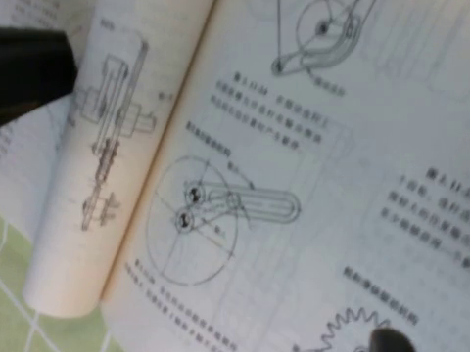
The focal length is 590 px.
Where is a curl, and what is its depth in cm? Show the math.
Pixel: (77, 219)
Opposite edges: (69, 114), (157, 148)
Size in the image = √((157 − 69)² + (148 − 114)²) = 94 px
Actual size ≈ 3.0 cm
Depth = focal length × actual size ÷ size in the image = 590 × 3.0 ÷ 94 = 18.8 cm
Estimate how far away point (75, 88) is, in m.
0.194
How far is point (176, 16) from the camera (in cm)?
18.7
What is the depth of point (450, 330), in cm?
15.4
